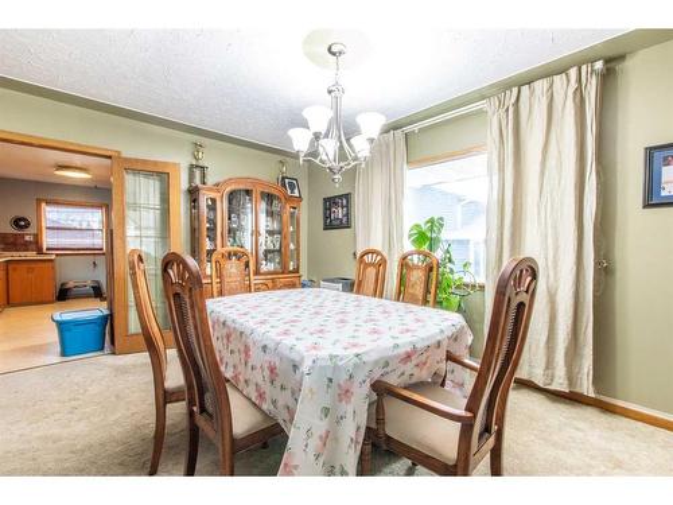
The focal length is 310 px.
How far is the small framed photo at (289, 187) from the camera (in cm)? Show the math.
Edges: (280, 184), (299, 184)
Physical span: about 25.5 cm
Apparent span = 299 - 280 = 19 px
Depth = focal length * physical span / apparent span = 310 * 25.5 / 19 = 416.1 cm
